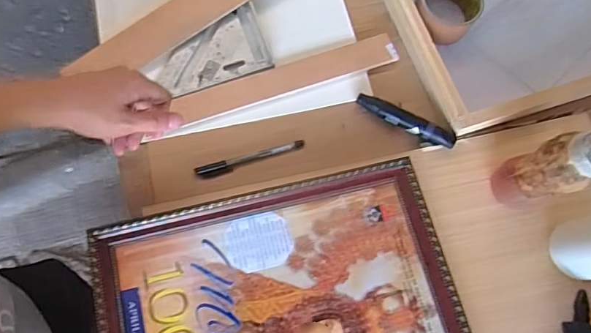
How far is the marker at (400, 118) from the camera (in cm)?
60.9
